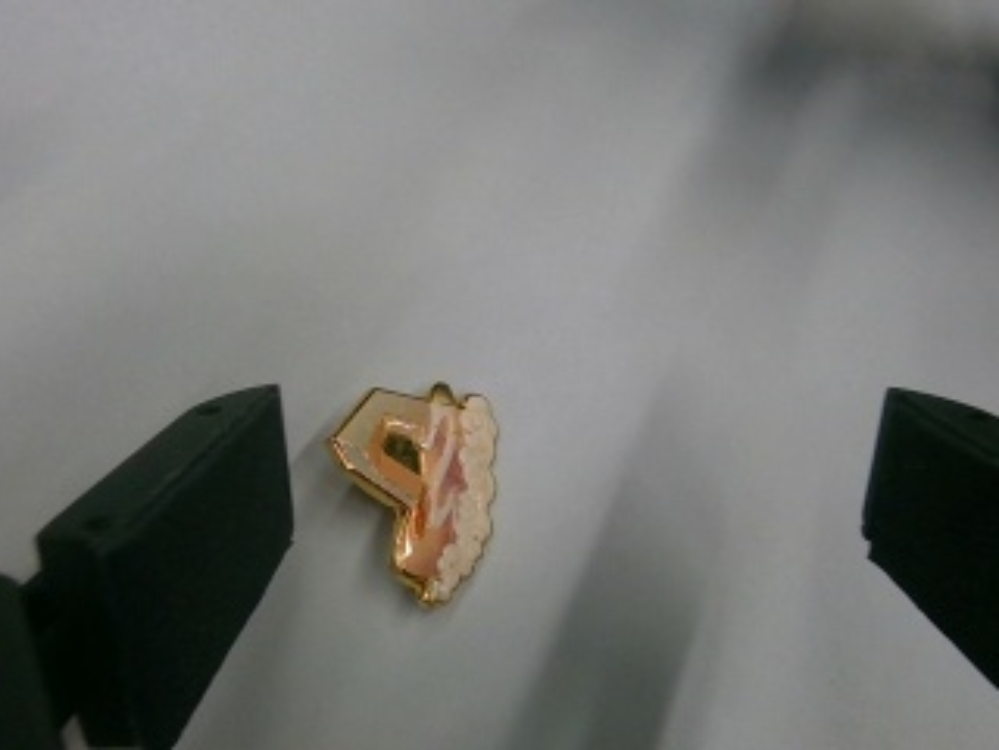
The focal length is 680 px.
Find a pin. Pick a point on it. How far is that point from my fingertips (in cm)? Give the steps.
Where the fingertips would meet: at (579, 414), depth: about 11.2 cm
Pin: at (413, 442), depth: about 11.1 cm
Forward = object depth - fingertip depth = 11.1 - 11.2 = -0.1 cm
Right of the fingertips: about -2.7 cm
Down from the fingertips: about 0.5 cm
Distance = sqrt(forward^2 + right^2 + down^2) = sqrt((-0.1)^2 + (-2.7)^2 + 0.5^2) = 2.7 cm
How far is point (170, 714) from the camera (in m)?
0.065
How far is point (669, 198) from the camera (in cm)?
17.6
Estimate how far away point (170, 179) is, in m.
0.136
